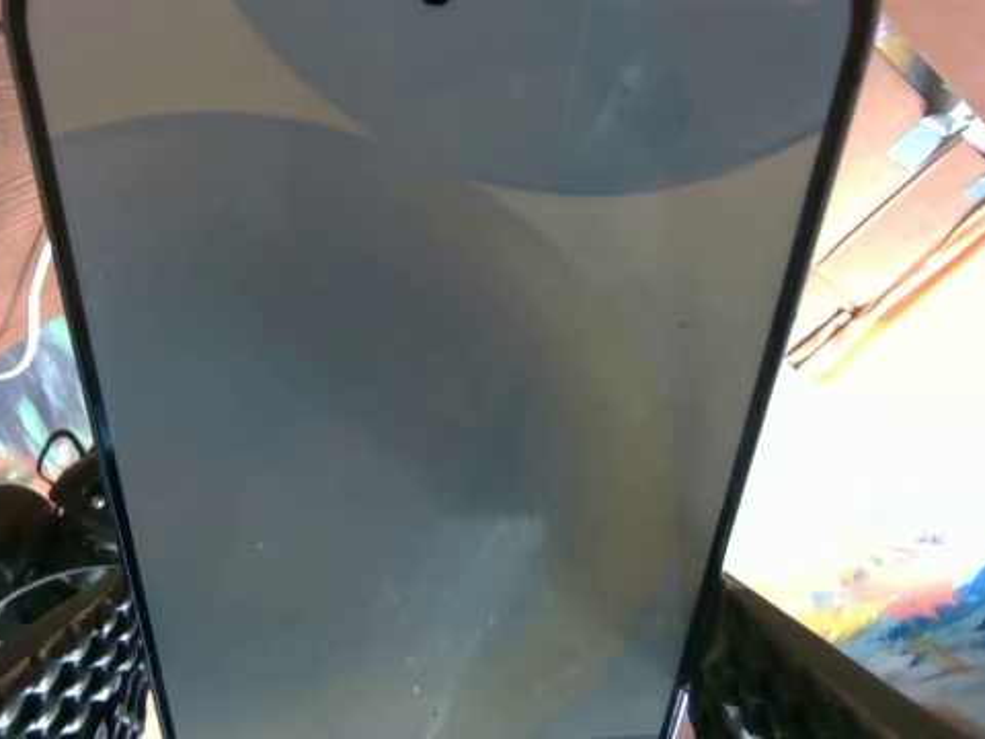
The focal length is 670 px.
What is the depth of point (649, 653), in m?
0.088
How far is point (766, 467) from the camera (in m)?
1.032
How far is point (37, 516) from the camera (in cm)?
48.4
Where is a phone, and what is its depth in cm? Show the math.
Location: (436, 411)
Edge pixels: (81, 369), (776, 369)
Size in the image = 776 - 81 = 695 px
Physical size ≈ 7.6 cm
Depth = focal length × physical size / size in the image = 670 × 7.6 / 695 = 7.3 cm
